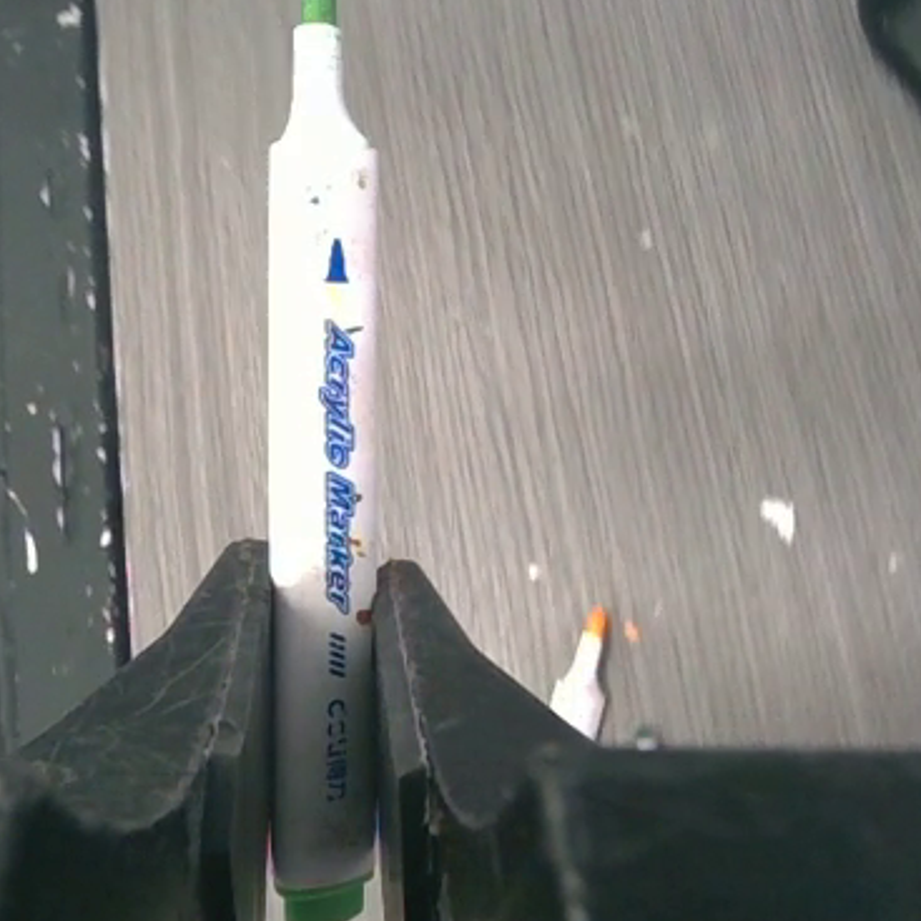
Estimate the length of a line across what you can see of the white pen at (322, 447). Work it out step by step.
True span ≈ 1.2 cm
Endpoints: (269, 447), (377, 447)
Span in pixels = 377 - 269 = 108 px
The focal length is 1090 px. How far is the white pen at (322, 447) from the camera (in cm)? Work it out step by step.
Depth = focal length · true span / span in pixels = 1090 · 1.2 / 108 = 12.1 cm
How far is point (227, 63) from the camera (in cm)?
36.5
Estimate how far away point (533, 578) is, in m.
0.289
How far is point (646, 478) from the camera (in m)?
0.282
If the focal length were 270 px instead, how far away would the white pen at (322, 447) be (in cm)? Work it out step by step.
Depth = focal length · true span / span in pixels = 270 · 1.2 / 108 = 3.0 cm
